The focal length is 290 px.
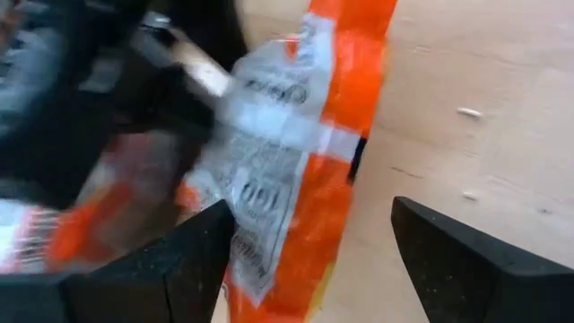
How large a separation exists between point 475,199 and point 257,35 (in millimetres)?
182

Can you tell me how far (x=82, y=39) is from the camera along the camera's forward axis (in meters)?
0.095

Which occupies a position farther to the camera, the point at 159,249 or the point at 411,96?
the point at 411,96

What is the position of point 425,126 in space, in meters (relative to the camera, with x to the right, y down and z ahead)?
(0.064, -0.017, 0.133)

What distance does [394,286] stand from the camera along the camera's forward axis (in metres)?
0.120

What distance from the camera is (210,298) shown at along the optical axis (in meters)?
0.077

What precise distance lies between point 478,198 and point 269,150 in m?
0.086

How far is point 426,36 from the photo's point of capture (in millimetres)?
146

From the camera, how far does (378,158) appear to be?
0.462ft

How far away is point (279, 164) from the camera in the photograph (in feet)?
0.286

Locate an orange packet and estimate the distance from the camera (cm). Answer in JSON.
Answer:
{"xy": [296, 170], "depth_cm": 8.3}

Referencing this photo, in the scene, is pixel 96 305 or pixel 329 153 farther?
pixel 329 153

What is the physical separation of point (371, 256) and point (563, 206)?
0.228ft

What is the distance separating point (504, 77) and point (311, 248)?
0.111m

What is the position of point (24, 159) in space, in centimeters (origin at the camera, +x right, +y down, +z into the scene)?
(-7.5, -0.1, 8.3)

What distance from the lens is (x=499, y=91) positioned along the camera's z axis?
4.74 inches

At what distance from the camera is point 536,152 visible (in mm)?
107

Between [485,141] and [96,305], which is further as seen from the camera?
[485,141]
